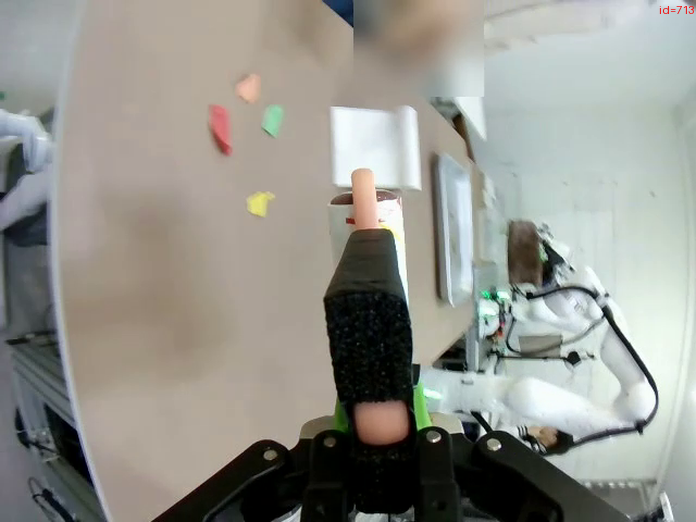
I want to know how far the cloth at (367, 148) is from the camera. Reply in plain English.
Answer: The cloth at (367, 148) has a depth from the camera of 19.3 in.
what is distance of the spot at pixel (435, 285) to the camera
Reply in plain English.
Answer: The distance from the camera to the spot at pixel (435, 285) is 33.8 in.
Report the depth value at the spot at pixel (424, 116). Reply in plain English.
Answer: The spot at pixel (424, 116) is at a depth of 32.9 in.
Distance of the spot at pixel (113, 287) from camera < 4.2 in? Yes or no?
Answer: No
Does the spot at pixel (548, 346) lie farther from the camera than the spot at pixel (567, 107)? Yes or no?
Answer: No
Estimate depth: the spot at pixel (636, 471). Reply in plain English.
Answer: The spot at pixel (636, 471) has a depth from the camera of 117.0 in.
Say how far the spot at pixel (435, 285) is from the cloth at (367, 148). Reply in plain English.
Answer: distance from the spot at pixel (435, 285) to the cloth at (367, 148) is roughly 17.6 in
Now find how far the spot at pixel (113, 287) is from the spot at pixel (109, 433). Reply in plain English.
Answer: The straight-line distance between the spot at pixel (109, 433) and the spot at pixel (113, 287) is 4.0 in.
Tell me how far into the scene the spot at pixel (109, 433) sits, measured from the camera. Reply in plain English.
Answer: The z-distance from the camera to the spot at pixel (109, 433) is 8.6 in.
